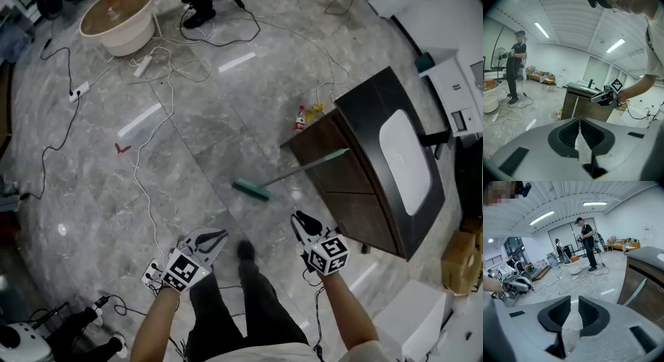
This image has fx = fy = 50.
1. Compute the depth of the spot at (x=551, y=109) in camera coordinates. I need it in centimetres. Digits only.
126
2. What's the spatial distance between the spot at (x=578, y=77) and the spot at (x=551, y=109) (centimetres)? Digits only.
275
3. Distance, the spot at (x=563, y=89) to the spot at (x=534, y=86) (centimetres)? Digits only.
151
4. For this image, determine the depth of the spot at (x=558, y=110). I need it in centimetres. Digits only.
130
5. depth of the spot at (x=572, y=104)
I need it in centimetres. Digits only.
71
6. Pick the nearer of the spot at (x=534, y=86) and the spot at (x=578, y=77).
spot at (x=534, y=86)
7. Give the depth of the spot at (x=563, y=89) relative to the camera. I need it in centimetres. Digits only.
313
8. What's the range from the camera to the spot at (x=556, y=88) (centimetres)? Digits only.
311
